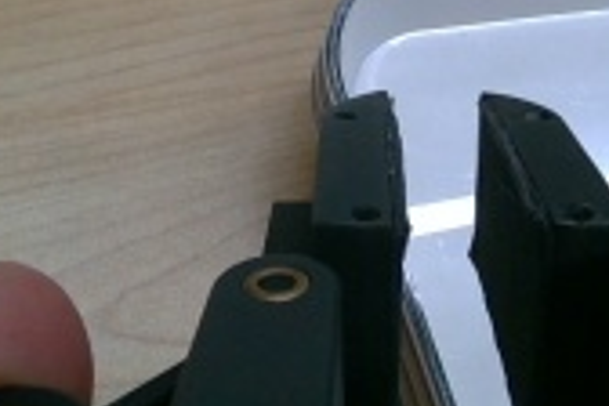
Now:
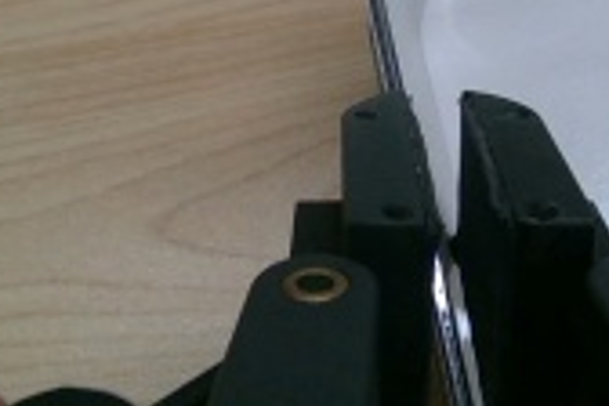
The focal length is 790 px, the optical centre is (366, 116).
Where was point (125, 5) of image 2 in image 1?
[21, 75]
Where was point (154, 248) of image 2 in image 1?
[99, 342]
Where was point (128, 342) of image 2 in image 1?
out of view
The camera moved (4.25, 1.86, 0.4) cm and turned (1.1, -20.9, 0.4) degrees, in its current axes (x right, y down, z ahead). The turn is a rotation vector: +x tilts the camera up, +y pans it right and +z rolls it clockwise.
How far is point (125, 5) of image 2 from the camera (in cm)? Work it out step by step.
In image 1: (21, 75)
Lens distortion: small
Without the rotation = (21, 75) rotated by (-1.1, 20.9, -0.4) degrees = (329, 94)
Parallax in x = 329 - 125 = 204 px
Pixels from centre = 329 - 366 = -37 px
Depth = (focal length * move right - pixels from centre * move ahead) / parallax = (790 * 4.25 - (-37) * 0.4) / 204 = (3357.5 - (-14.8)) / 204 = 3372.3 / 204 = 16.5 cm
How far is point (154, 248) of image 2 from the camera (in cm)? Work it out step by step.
In image 1: (99, 342)
Lens distortion: small
Without the rotation = (99, 342) rotated by (-1.1, 20.9, -0.4) degrees = (398, 347)
Parallax in x = 398 - 154 = 244 px
Pixels from centre = 398 - 366 = 32 px
Depth = (focal length * move right - pixels from centre * move ahead) / parallax = (790 * 4.25 - 32 * 0.4) / 244 = (3357.5 - 12.8) / 244 = 3344.7 / 244 = 13.7 cm
